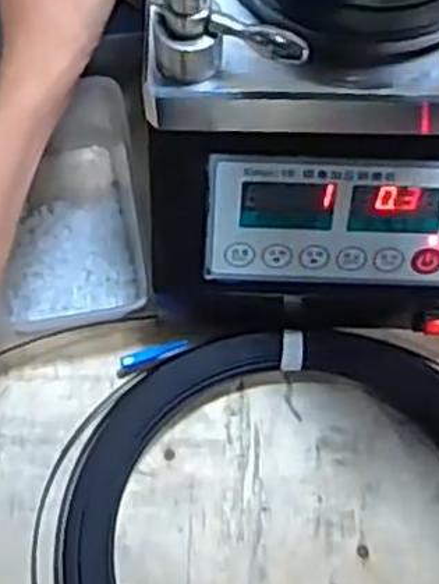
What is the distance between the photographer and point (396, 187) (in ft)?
1.65

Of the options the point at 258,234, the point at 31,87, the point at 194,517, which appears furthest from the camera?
the point at 194,517

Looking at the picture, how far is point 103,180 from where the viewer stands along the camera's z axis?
2.204 feet

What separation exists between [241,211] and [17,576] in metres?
0.29

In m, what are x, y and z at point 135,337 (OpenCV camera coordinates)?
(-0.060, 0.033, 0.643)

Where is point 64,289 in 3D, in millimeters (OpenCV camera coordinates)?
(-109, -2, 630)

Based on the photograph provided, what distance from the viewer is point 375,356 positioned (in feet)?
2.05

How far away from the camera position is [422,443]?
627 millimetres

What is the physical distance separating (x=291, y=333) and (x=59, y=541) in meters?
0.21

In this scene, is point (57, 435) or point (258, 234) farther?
point (57, 435)

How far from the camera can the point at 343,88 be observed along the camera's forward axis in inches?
17.64

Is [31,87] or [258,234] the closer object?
[31,87]

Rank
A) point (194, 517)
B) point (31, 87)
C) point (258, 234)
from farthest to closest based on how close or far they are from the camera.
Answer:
point (194, 517), point (258, 234), point (31, 87)

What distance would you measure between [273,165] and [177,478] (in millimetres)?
241

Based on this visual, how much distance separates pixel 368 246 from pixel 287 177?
0.229 ft

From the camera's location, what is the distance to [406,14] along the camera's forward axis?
1.400 ft

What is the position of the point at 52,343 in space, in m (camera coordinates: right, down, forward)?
(-0.119, 0.036, 0.635)

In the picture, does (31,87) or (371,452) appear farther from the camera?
(371,452)

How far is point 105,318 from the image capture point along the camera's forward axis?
0.63m

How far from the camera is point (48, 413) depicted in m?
0.63

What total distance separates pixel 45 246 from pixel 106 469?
6.54 inches

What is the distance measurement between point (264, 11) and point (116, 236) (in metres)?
0.25

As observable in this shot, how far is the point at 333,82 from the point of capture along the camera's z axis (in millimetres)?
448
